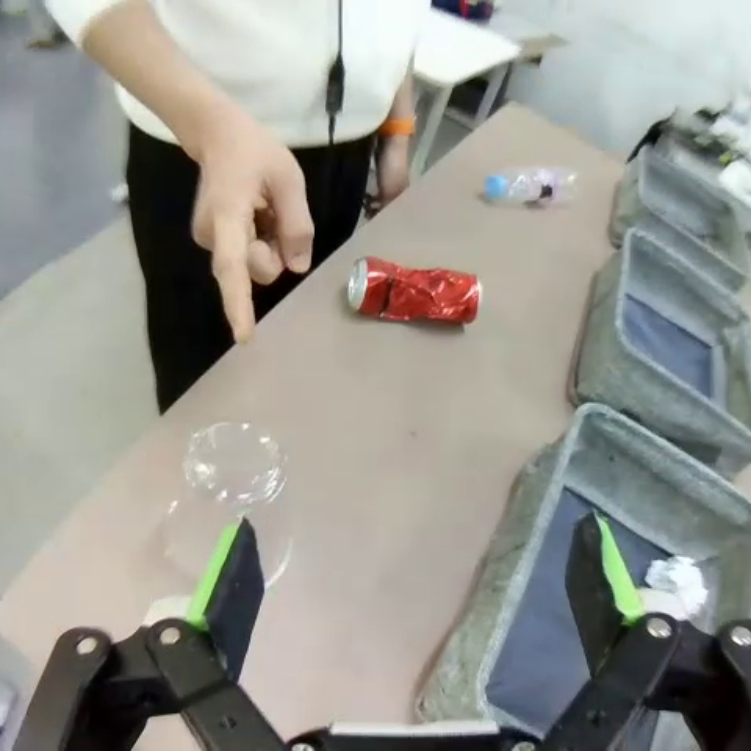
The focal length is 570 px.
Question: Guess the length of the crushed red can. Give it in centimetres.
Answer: 12.8 cm

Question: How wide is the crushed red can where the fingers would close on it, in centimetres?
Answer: 4.9 cm

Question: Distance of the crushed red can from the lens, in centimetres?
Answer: 52.8 cm

